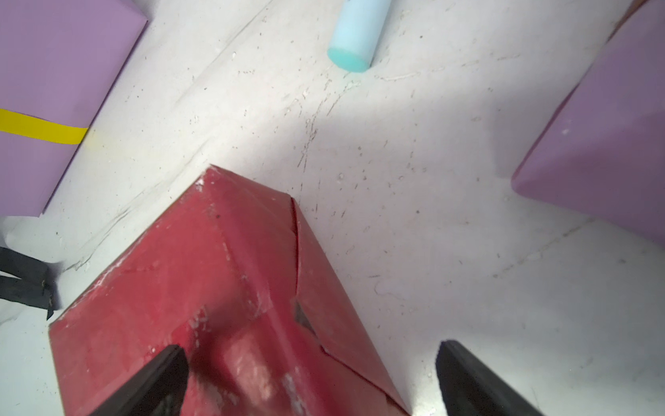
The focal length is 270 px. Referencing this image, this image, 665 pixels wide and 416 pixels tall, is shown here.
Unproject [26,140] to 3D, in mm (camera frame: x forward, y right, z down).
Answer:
(212, -273, -56)

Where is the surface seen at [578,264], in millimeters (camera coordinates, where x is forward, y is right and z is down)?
(128, 107, 23)

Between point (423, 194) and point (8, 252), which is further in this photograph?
point (8, 252)

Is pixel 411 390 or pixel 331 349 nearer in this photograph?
pixel 331 349

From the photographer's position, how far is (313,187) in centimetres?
16.9

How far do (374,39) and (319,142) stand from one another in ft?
0.20

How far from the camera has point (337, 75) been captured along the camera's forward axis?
0.17 meters

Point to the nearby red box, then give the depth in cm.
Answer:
[220, 282], 9.4 cm

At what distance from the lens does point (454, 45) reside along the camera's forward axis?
0.15m

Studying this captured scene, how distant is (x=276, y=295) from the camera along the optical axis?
93 millimetres

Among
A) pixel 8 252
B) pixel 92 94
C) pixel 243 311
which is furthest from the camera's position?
pixel 8 252

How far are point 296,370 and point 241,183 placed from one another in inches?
2.80

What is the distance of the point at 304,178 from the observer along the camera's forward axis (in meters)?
0.17

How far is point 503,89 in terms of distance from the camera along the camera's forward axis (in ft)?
0.46

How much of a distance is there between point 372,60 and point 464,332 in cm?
14.1

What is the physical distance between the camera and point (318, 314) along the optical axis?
109 millimetres

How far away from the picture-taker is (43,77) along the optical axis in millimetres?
195

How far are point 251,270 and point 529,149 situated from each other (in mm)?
137
